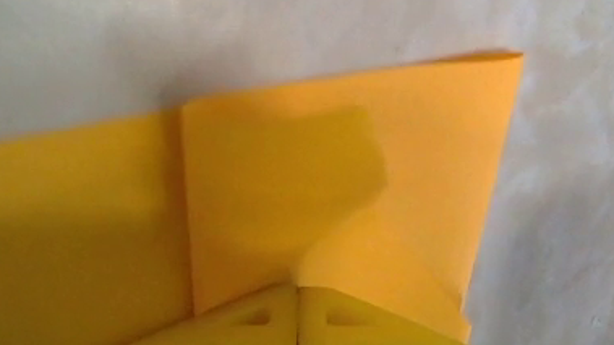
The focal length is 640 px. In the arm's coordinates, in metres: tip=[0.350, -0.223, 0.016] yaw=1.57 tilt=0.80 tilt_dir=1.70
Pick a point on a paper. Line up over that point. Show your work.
Paper: pixel (336, 161)
Going straight down, the gripper lands at: (289, 311)
Offset right in the picture ≈ 0.008 m
Offset up in the picture ≈ 0.023 m
Picture right, in the arm's axes = (cos(yaw), sin(yaw)) = (cos(1.57), sin(1.57)) = (0.001, 1.000)
Picture up, in the arm's axes = (-sin(yaw), cos(yaw)) = (-1.000, 0.001)
Move = offset right × picture right + offset up × picture up = 0.008 × (0.001, 1.000) + 0.023 × (-1.000, 0.001) = (-0.023, 0.008) m
Goal = tip + move = (0.350, -0.223) + (-0.023, 0.008) = (0.327, -0.215) m
Distance to move = √((-0.023)² + 0.008²) = 0.024 m
Lined up to begin with (within 0.02 m)? 0.024 ≥ 0.02, so no
